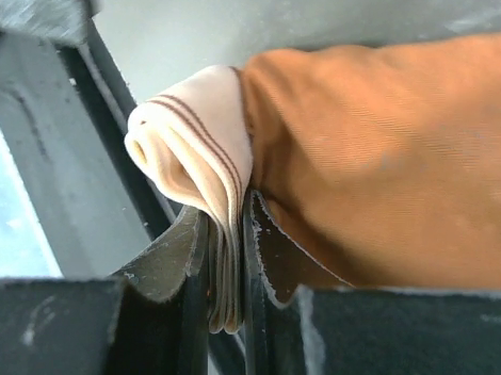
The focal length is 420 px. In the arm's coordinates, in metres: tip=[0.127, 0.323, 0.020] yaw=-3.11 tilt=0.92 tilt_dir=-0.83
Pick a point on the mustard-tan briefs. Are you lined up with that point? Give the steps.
Mustard-tan briefs: at (411, 149)
Where the gripper would land if lowered vertically: (251, 190)
Gap right in the image ≈ 0.061 m
Gap up in the image ≈ 0.028 m
Image right, in the arm's axes = (cos(yaw), sin(yaw)) = (cos(-3.11), sin(-3.11)) = (-1.000, -0.032)
Image up, in the arm's axes = (-sin(yaw), cos(yaw)) = (0.032, -1.000)
Move = gap right × image right + gap up × image up = 0.061 × (-1.000, -0.032) + 0.028 × (0.032, -1.000) = (-0.060, -0.030) m
New position = tip + move = (0.127, 0.323) + (-0.060, -0.030) = (0.067, 0.293) m
Length of the move = √((-0.060)² + (-0.030)²) = 0.067 m
Lined up (within 0.02 m)? 0.067 ≥ 0.02, so no
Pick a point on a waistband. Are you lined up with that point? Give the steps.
Waistband: at (190, 149)
Where the gripper would land if lowered vertically: (251, 190)
Gap right in the image ≈ 0.012 m (measured parallel to the ground, though from here the point appears left of the landing spot)
Gap up in the image ≈ 0.025 m
Image right, in the arm's axes = (cos(yaw), sin(yaw)) = (cos(-3.11), sin(-3.11)) = (-1.000, -0.032)
Image up, in the arm's axes = (-sin(yaw), cos(yaw)) = (0.032, -1.000)
Move = gap right × image right + gap up × image up = 0.012 × (-1.000, -0.032) + 0.025 × (0.032, -1.000) = (-0.011, -0.025) m
New position = tip + move = (0.127, 0.323) + (-0.011, -0.025) = (0.116, 0.298) m
Length of the move = √((-0.011)² + (-0.025)²) = 0.027 m
Lined up (within 0.02 m)? 0.027 ≥ 0.02, so no
